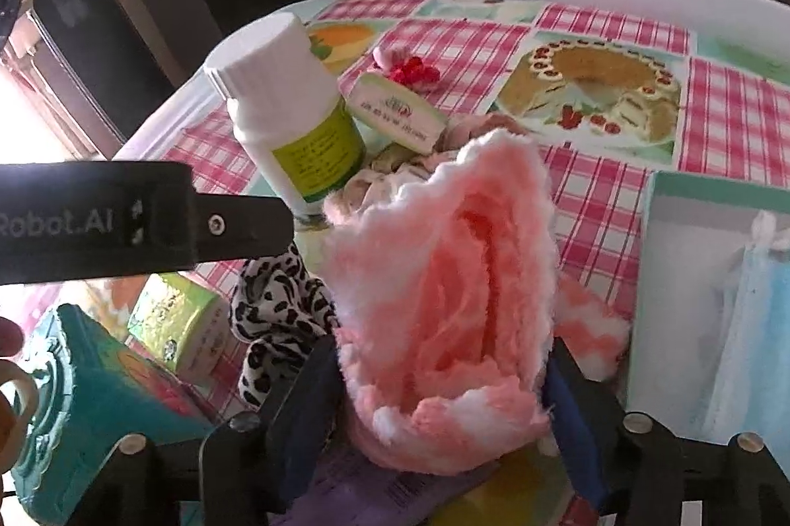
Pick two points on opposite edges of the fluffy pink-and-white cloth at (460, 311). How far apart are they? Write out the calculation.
Physical span: about 6.4 cm
Endpoints: (342, 372), (557, 262)
Apparent span = sqrt((557 - 342)^2 + (372 - 262)^2) = 242 px
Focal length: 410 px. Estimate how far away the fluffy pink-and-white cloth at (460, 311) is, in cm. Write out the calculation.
Distance from the camera = focal length * physical span / apparent span = 410 * 6.4 / 242 = 10.8 cm
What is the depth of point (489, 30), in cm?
29.2
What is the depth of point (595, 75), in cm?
23.9
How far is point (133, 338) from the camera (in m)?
0.196
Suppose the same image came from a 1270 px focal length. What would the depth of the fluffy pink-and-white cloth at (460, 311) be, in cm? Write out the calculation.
Distance from the camera = focal length * physical span / apparent span = 1270 * 6.4 / 242 = 33.6 cm
